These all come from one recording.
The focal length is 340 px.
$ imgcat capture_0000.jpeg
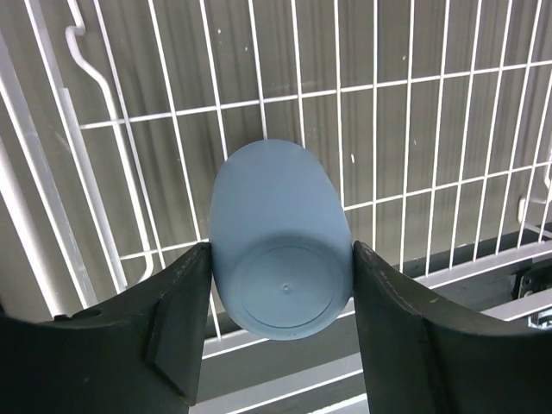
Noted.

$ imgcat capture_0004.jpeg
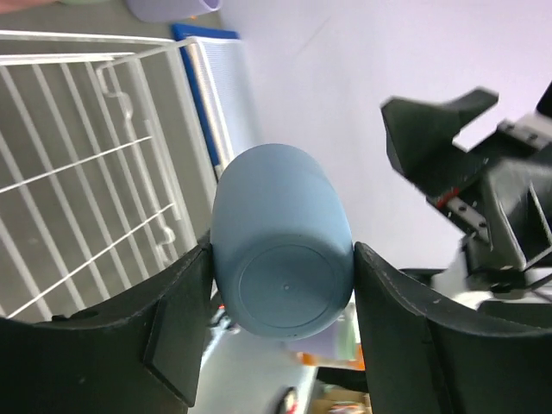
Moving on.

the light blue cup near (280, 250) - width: 5.5 cm
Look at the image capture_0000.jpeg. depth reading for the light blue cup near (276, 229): 12.1 cm
